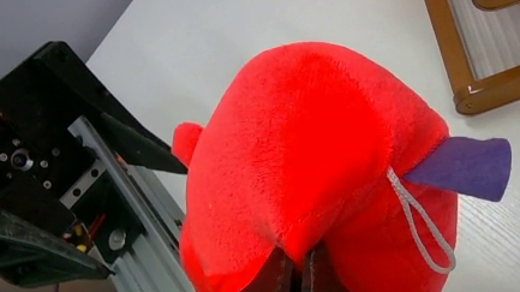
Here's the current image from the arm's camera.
Which vertical edge of the frame is not the closest one to the purple tag near (x=473, y=167), right or left?
[A] right [B] left
B
Which way could the red toy slide in the image and risk hitting the purple tag near (x=473, y=167), right or left?
[A] left [B] right
B
